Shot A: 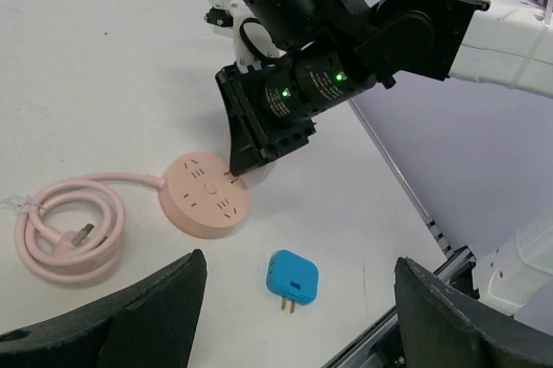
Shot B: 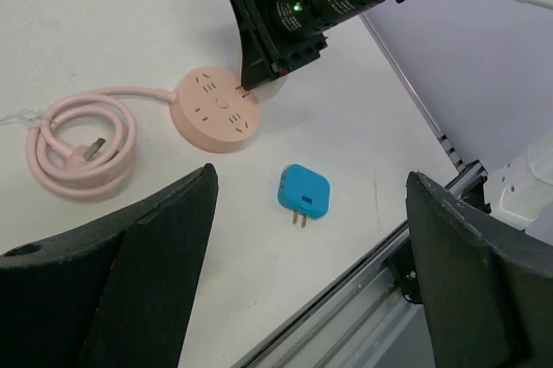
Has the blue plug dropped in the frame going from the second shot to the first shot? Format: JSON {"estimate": "yes"}
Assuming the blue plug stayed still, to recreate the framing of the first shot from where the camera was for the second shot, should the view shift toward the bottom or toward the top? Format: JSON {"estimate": "toward the top"}
